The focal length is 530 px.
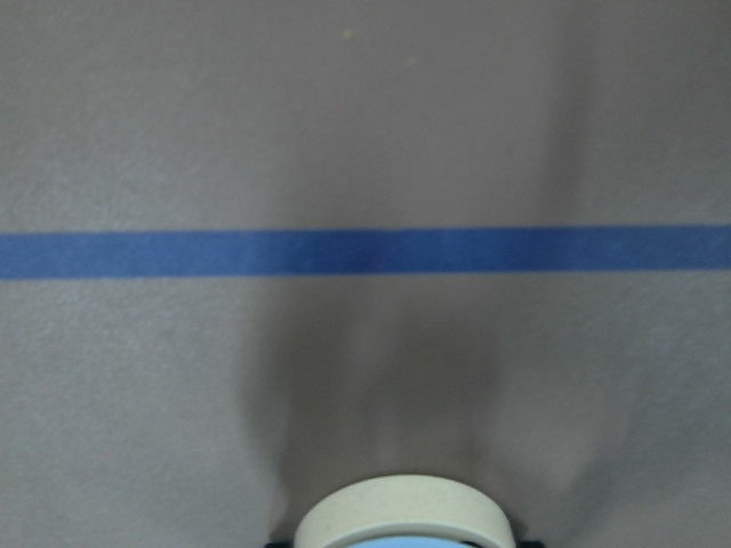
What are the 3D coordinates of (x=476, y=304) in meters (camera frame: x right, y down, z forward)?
(0.026, 0.007, 0.125)

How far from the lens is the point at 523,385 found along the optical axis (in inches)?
5.35

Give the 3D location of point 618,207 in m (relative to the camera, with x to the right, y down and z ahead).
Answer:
(0.055, -0.015, 0.115)

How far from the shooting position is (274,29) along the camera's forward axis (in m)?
0.098

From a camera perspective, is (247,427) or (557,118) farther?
(247,427)

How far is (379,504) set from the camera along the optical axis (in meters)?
0.128

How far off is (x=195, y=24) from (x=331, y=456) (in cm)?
10.9

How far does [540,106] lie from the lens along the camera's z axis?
10.5 cm

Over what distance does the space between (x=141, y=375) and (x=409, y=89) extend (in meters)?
0.093

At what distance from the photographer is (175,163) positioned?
0.356ft

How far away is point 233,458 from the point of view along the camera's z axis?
0.145 meters

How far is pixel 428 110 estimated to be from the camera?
0.344 ft

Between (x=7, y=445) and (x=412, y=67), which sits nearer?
(x=412, y=67)

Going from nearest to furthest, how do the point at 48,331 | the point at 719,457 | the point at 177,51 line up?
the point at 177,51
the point at 48,331
the point at 719,457

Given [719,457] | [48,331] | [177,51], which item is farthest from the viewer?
[719,457]

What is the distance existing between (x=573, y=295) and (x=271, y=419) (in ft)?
0.269

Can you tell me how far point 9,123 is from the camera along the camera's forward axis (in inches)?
4.09

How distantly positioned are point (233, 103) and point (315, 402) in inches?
2.97

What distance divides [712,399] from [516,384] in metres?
0.053

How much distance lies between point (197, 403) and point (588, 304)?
3.94 inches

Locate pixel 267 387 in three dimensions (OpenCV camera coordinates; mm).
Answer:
(-25, 28, 134)

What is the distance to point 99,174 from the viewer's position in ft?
0.358

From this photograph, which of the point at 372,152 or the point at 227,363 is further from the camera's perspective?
the point at 227,363
